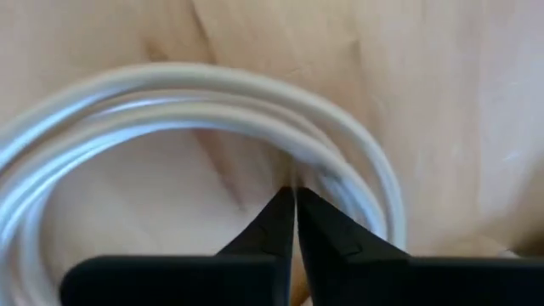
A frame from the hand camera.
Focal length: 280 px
The actual distance between the spot at (241, 179) and the spot at (112, 59) is close to 0.053 m.
Looking through the camera, the spot at (448, 232) is about 0.135 m away.
The z-distance from the camera to the spot at (18, 125) is 0.072 m.
The range from the camera to the spot at (446, 225) is 0.133 m.
